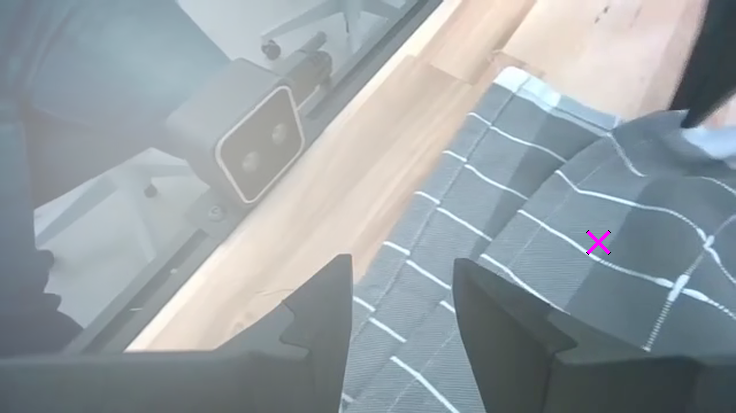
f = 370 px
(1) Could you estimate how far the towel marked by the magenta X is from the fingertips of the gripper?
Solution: 11 centimeters.
